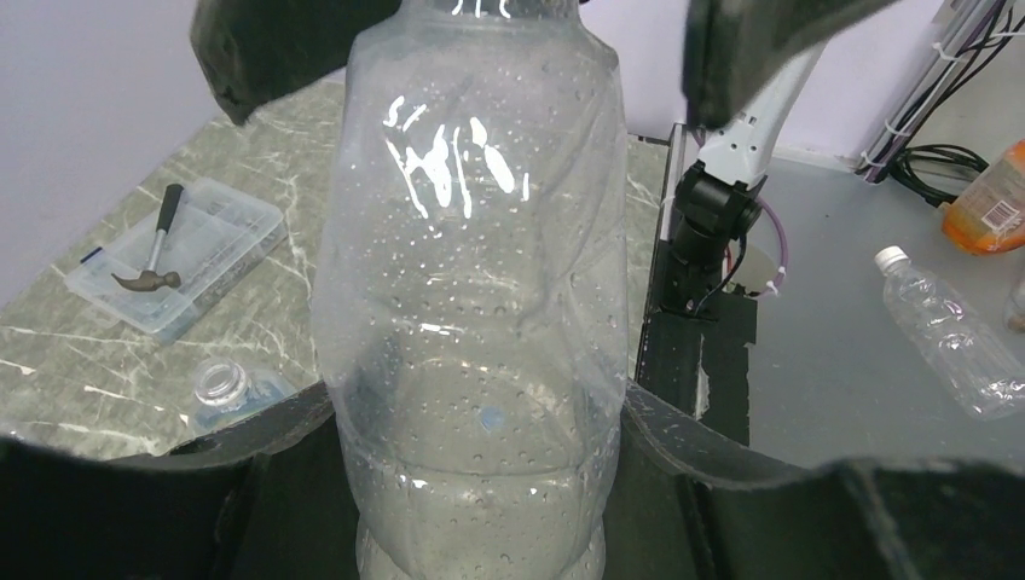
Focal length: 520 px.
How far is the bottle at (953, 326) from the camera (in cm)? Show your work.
Real size ≈ 7.0 cm
Endpoints: (921, 352), (974, 311)
Size in the image = √((974 − 921)² + (352 − 311)²) = 67 px
Depth = focal length × real size / size in the image = 520 × 7.0 / 67 = 54.3 cm
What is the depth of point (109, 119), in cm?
66.1
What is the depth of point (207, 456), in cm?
7.1
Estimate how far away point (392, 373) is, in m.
0.088
